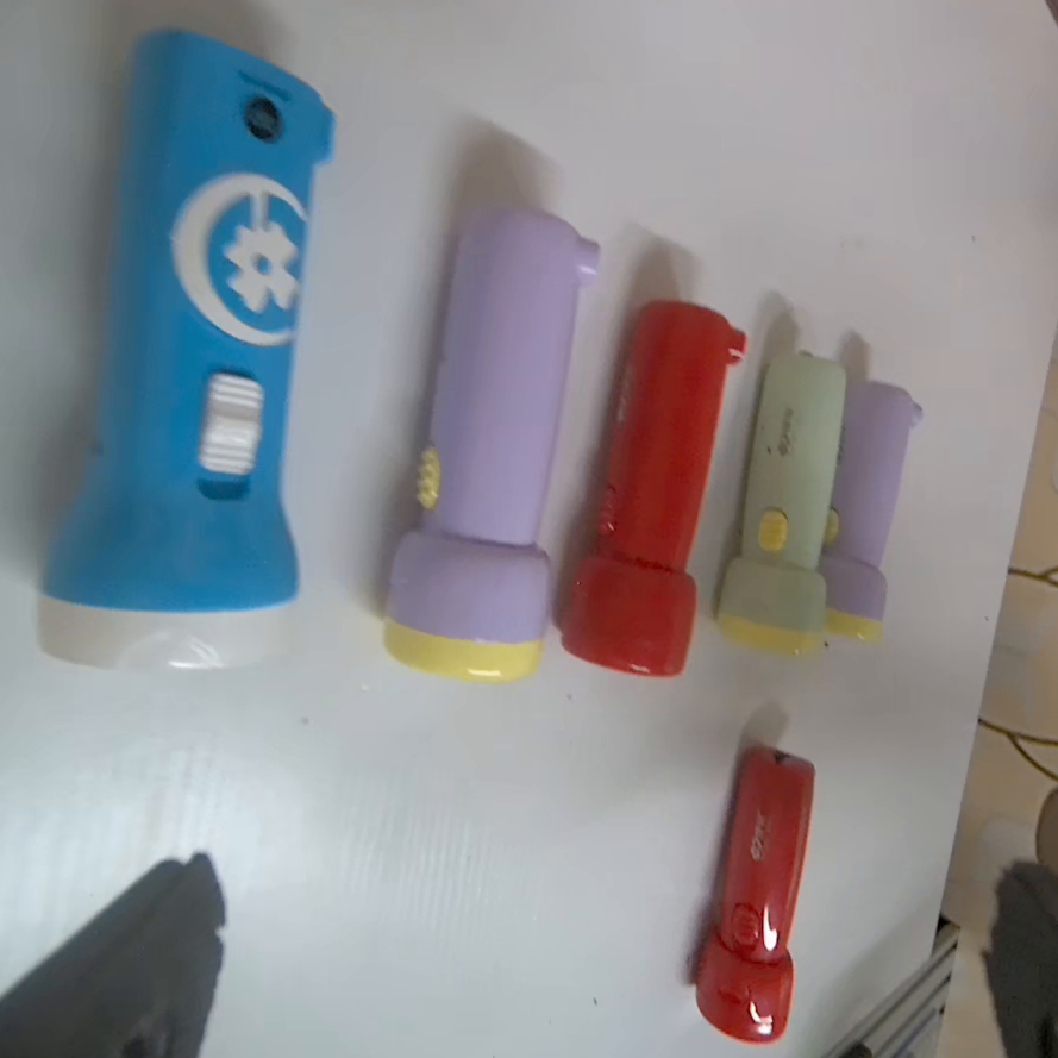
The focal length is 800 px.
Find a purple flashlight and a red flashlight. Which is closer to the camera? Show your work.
Purple flashlight: pixel (468, 595), depth ≈ 21.1 cm
Red flashlight: pixel (626, 625), depth ≈ 26.7 cm
Depths: 21.1 < 26.7
Answer: purple flashlight
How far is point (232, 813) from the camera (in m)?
0.212
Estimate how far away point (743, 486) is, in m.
0.366
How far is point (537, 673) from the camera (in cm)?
28.7
